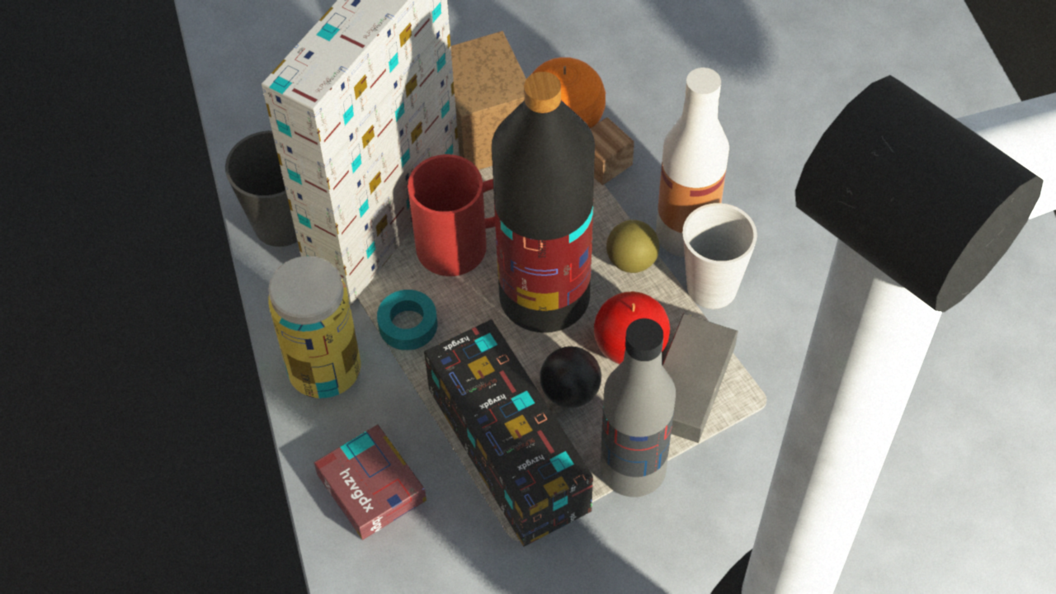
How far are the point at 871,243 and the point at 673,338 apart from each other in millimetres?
761

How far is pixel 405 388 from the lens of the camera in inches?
61.28

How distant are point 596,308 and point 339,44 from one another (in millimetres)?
377

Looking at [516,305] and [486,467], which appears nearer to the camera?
[486,467]

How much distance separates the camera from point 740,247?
1573mm

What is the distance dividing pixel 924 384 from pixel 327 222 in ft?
1.88

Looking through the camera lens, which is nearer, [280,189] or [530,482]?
[530,482]

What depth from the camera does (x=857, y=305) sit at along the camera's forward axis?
0.84 metres

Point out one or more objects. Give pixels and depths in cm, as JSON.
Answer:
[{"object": "ball", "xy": [633, 246], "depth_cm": 157.9}, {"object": "block", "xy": [697, 371], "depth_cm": 152.5}]

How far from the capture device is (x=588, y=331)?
1.58m

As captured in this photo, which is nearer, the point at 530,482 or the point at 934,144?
the point at 934,144

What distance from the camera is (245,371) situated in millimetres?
2278

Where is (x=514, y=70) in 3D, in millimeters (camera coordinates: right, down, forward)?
(-13, -223, 1638)

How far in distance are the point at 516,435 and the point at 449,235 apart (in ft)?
0.73

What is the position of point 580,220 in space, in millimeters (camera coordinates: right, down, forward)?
(46, -66, 1452)

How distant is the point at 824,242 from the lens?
5.374ft

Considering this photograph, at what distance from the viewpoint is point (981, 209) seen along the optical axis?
75.3cm

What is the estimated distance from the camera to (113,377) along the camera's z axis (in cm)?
227.6
